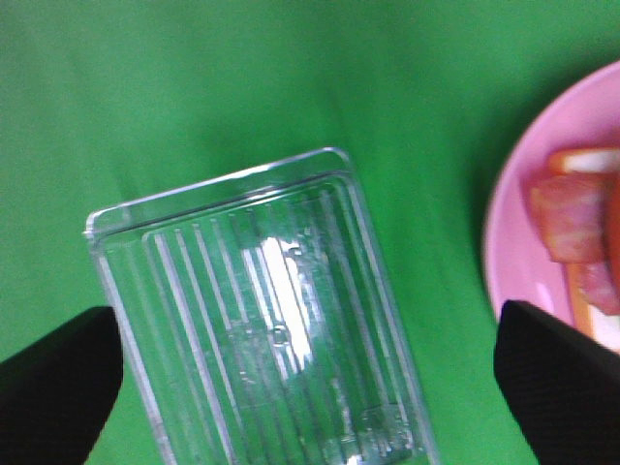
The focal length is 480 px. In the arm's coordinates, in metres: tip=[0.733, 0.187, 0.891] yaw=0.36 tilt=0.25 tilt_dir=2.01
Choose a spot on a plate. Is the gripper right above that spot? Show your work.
Plate: at (582, 118)
Where the gripper would land: (308, 233)
Gap right in the image ≈ 0.147 m
Gap up in the image ≈ 0.067 m
Image right, in the arm's axes = (cos(yaw), sin(yaw)) = (cos(0.36), sin(0.36)) = (0.936, 0.352)
Image up, in the arm's axes = (-sin(yaw), cos(yaw)) = (-0.352, 0.936)
Move = gap right × image right + gap up × image up = 0.147 × (0.936, 0.352) + 0.067 × (-0.352, 0.936) = (0.114, 0.114) m
New position = tip + move = (0.733, 0.187) + (0.114, 0.114) = (0.847, 0.301) m
Length of the move = √(0.114² + 0.114²) = 0.161 m
Lined up (within 0.02 m)? 0.161 ≥ 0.02, so no
